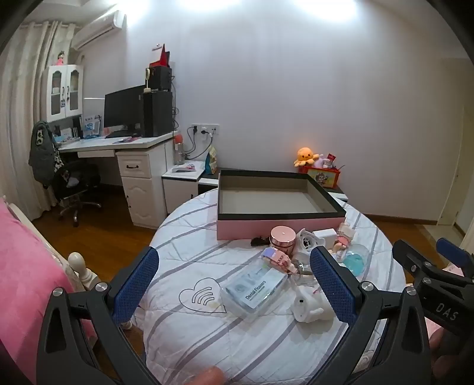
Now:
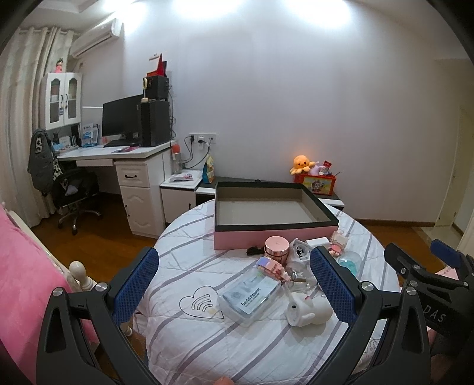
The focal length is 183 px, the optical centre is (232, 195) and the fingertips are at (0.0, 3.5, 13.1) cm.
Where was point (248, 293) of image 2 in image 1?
[253, 286]
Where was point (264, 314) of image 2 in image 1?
[269, 309]
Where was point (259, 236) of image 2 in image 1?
[264, 225]
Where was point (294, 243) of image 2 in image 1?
[300, 234]
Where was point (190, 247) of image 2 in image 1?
[192, 236]
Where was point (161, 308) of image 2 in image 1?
[160, 301]
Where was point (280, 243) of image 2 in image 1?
[286, 234]
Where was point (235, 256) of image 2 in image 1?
[239, 247]
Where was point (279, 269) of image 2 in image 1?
[285, 261]
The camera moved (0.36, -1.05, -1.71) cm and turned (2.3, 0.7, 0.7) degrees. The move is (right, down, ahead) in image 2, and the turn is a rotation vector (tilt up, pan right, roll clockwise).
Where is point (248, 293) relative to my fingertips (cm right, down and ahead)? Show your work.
Same point in image 1: (253, 286)
Lens distortion: too large to triangulate
Depth ≈ 23.1 cm
Right of the camera ≈ 2.3 cm
Down from the camera ≈ 13.9 cm
Offset = (right, down, depth) - fingertips = (2.3, 13.9, 23.1) - (0.0, 3.5, 13.1) = (2.3, 10.4, 10.0) cm
Is that point where the fingertips would close? no
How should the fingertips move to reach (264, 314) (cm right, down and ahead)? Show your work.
Same point in image 1: (269, 309)
Lens distortion: too large to triangulate
Depth ≈ 22.5 cm
Right of the camera ≈ 4.7 cm
Down from the camera ≈ 17.7 cm
Offset = (right, down, depth) - fingertips = (4.7, 17.7, 22.5) - (0.0, 3.5, 13.1) = (4.7, 14.2, 9.4) cm
Is that point where the fingertips would close? no
